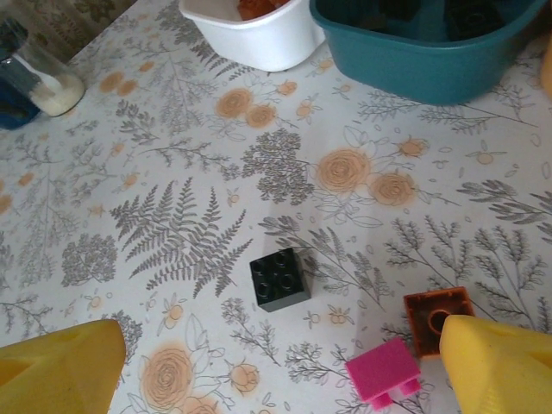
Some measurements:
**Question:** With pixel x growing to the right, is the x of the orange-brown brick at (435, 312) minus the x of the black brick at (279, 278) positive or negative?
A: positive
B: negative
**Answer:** A

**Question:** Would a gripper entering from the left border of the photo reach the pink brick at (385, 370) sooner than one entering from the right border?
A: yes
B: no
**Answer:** B

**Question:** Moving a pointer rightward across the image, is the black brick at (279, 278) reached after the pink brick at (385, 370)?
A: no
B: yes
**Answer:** A

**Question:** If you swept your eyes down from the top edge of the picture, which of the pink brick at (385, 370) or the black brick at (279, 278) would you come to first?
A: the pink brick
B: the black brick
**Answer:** B

